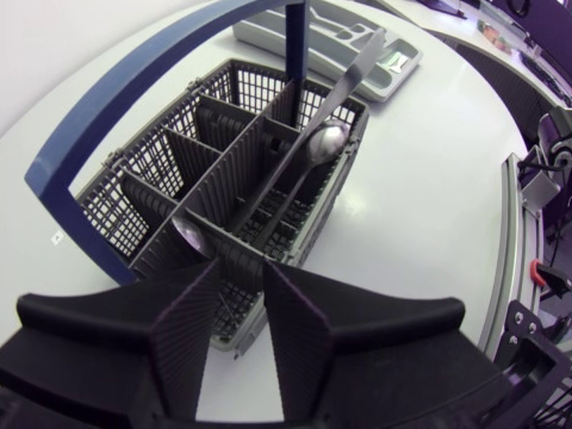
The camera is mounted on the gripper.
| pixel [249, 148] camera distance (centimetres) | 21 |
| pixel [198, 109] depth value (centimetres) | 23 |
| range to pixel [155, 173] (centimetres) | 23 |
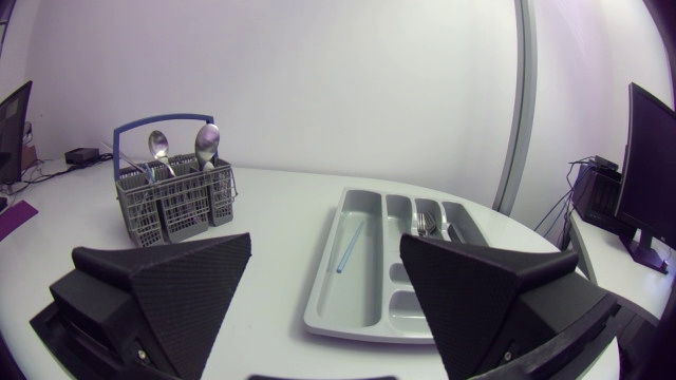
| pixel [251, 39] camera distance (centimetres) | 68 |
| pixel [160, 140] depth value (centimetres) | 37 |
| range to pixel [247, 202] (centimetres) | 55 |
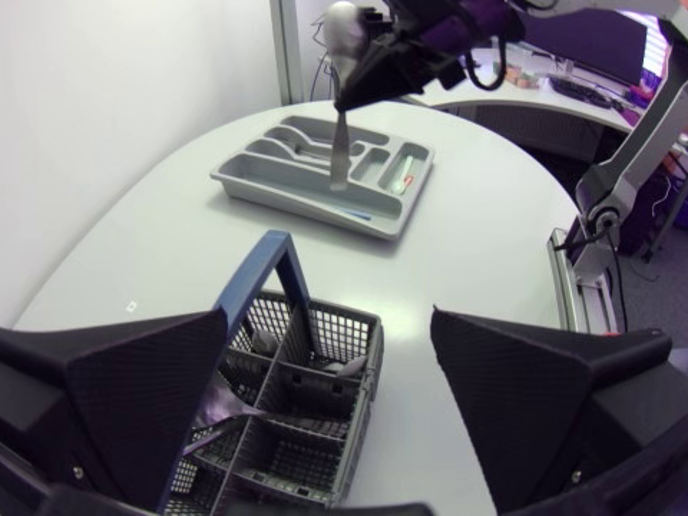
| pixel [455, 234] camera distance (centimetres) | 51 |
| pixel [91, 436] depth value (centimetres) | 4 |
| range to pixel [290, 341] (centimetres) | 27 |
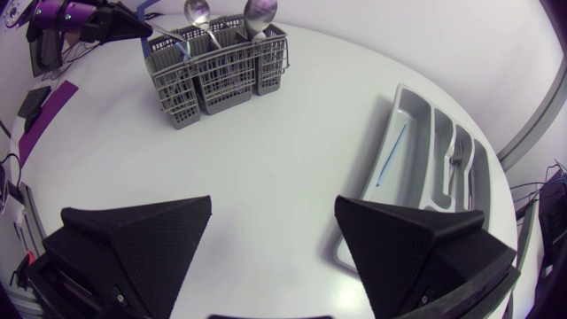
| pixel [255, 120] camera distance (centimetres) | 33 |
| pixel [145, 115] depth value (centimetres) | 33 |
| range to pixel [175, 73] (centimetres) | 23 |
